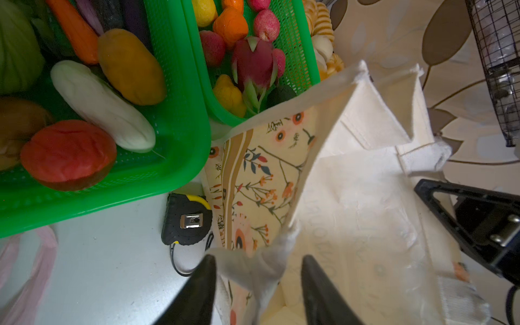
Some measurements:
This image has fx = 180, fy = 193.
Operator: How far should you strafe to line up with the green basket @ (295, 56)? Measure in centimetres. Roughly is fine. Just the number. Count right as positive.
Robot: 9
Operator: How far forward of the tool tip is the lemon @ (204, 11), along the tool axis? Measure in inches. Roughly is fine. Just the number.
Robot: 13
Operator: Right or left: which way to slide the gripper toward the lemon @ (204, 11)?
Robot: left
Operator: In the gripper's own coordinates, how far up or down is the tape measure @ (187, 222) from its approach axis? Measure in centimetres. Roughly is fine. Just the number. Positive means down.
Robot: 11
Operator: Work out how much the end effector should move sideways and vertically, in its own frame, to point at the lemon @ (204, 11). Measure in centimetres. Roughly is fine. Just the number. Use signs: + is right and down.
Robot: -9, -17
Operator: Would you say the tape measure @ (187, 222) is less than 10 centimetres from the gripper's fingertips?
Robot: No
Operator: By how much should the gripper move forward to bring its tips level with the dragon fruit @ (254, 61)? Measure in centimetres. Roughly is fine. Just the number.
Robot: 29
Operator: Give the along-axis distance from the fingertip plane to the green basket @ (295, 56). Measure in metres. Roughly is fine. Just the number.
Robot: 0.40
